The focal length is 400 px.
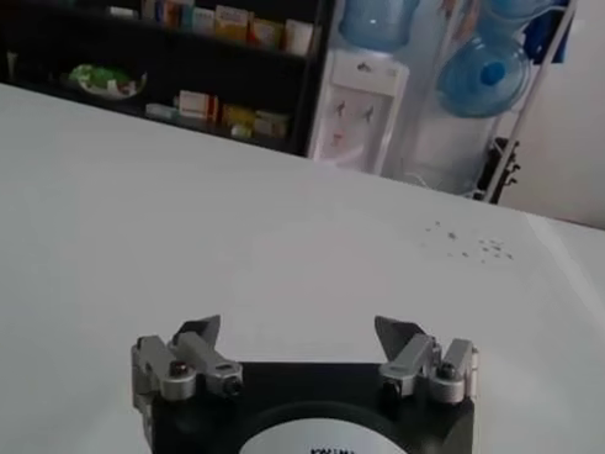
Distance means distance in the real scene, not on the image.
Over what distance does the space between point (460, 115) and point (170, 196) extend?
133.0 cm

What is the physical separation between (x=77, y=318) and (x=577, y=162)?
210.2cm

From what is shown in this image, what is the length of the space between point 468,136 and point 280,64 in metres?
0.900

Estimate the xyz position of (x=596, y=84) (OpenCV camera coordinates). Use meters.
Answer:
(1.187, -0.575, 1.695)

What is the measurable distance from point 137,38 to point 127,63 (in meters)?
0.135

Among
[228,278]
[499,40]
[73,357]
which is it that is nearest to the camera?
[73,357]

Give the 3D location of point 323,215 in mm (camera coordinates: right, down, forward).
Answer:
(25, -15, 505)

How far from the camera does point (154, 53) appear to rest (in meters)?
1.906

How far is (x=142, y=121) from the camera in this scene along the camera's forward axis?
68.5cm

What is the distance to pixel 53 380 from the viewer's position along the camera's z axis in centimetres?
23.9

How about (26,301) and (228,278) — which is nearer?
(26,301)

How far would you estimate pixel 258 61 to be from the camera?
1832 millimetres

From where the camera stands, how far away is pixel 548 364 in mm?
344

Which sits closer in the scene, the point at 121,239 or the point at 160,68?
the point at 121,239

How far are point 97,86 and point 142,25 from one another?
13.68 inches

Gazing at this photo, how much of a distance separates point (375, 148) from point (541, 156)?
32.25 inches

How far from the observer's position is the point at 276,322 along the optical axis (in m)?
0.324

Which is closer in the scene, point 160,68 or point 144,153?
point 144,153

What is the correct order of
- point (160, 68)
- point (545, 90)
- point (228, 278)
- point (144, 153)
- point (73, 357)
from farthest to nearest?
point (160, 68) > point (545, 90) > point (144, 153) > point (228, 278) > point (73, 357)

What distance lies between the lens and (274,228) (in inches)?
17.77

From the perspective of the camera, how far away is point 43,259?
1.092 feet

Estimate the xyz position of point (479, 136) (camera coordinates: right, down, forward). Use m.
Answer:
(0.777, -0.399, 1.821)

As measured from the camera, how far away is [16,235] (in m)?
0.354
